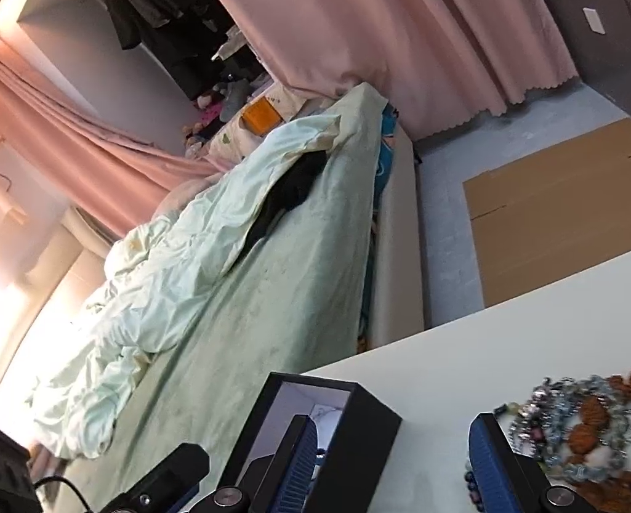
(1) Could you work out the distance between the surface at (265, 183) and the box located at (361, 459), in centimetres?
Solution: 64 centimetres
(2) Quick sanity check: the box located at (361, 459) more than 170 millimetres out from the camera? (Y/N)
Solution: Y
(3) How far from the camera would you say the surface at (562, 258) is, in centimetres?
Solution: 74 centimetres
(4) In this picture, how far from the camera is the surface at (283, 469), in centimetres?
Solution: 8 centimetres
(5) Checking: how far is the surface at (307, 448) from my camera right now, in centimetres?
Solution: 10 centimetres
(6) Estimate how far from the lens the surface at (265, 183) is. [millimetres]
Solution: 776 millimetres
